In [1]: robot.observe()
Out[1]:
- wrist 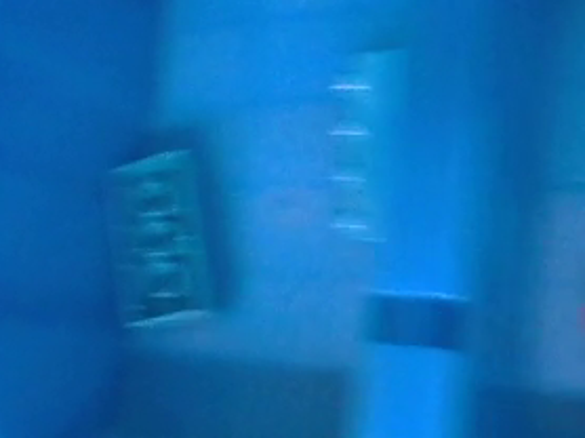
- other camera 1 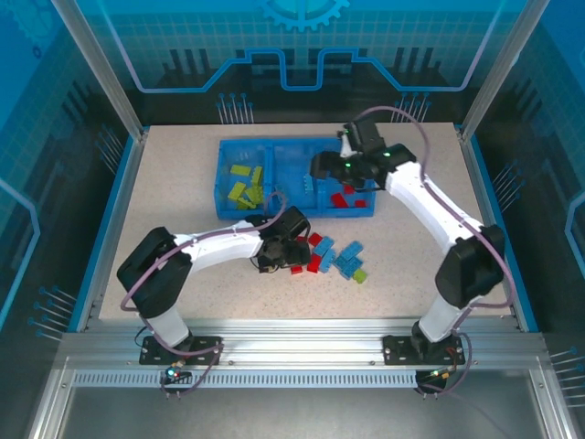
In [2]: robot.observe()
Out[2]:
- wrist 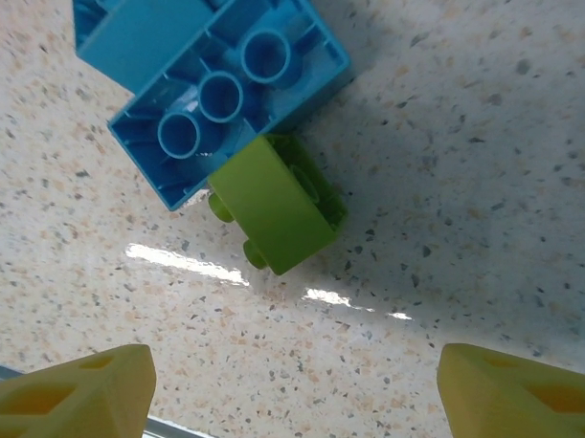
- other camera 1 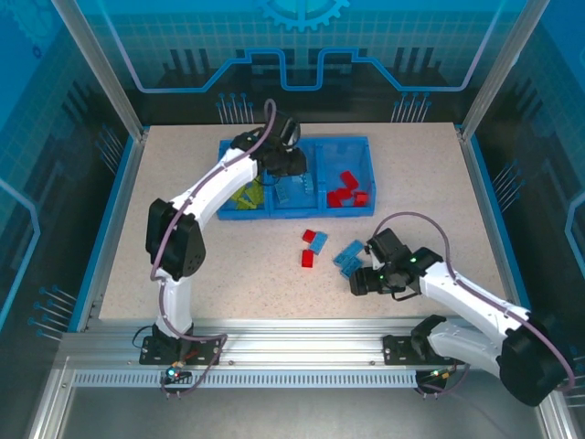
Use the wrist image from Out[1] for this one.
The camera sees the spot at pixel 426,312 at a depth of 18.7 cm.
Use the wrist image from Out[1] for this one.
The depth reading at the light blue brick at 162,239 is 31.4 cm.
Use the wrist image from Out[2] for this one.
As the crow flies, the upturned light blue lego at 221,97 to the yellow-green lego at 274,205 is 3.7 cm.
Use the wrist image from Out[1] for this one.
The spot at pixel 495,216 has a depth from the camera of 22.1 cm.
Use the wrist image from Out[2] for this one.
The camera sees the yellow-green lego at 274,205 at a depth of 9.3 cm.
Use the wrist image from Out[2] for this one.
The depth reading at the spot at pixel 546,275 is 11.1 cm.
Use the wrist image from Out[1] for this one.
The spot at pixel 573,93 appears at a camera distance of 29.4 cm.
